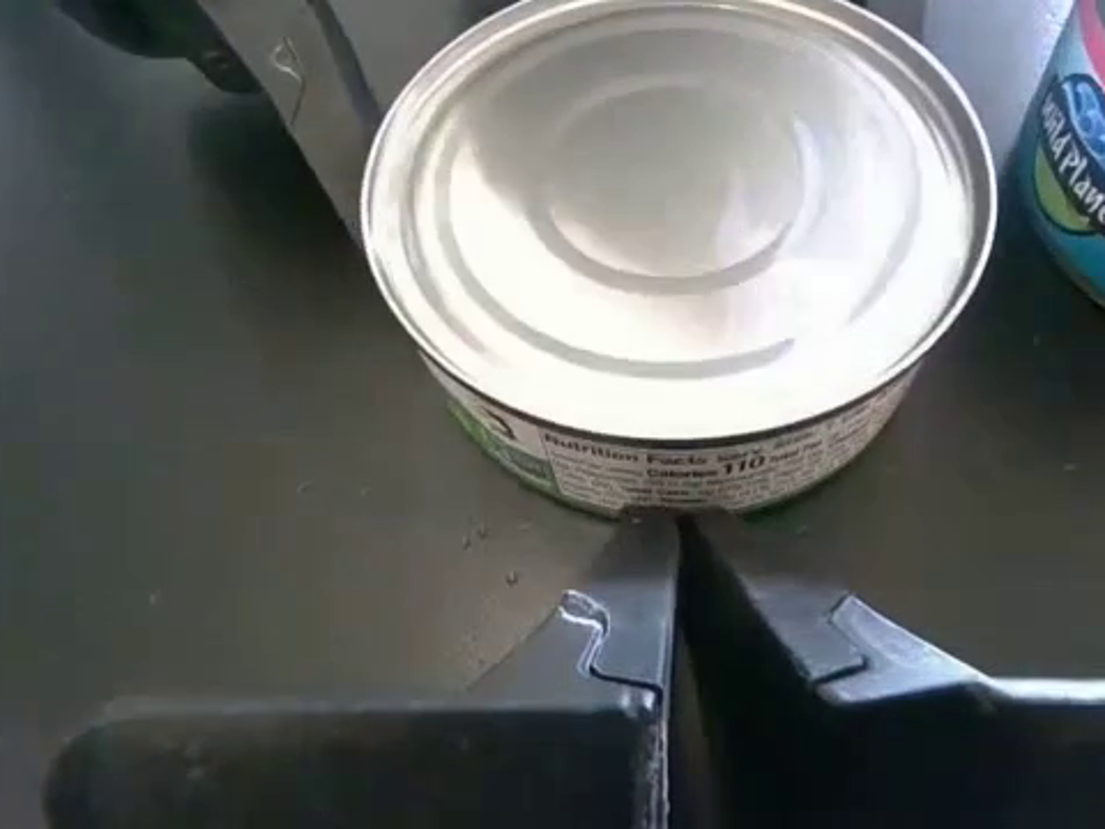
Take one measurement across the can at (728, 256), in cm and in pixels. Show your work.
Physical size ≈ 7.4 cm
Edges: (369, 256), (986, 256)
Size in the image = 986 − 369 = 617 px
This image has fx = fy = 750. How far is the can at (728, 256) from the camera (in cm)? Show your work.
Depth = focal length × physical size / size in the image = 750 × 7.4 / 617 = 9.0 cm
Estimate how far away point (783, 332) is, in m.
0.086
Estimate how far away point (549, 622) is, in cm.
6.8
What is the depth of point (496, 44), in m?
0.102
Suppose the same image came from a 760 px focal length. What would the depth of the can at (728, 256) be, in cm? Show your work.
Depth = focal length × physical size / size in the image = 760 × 7.4 / 617 = 9.1 cm
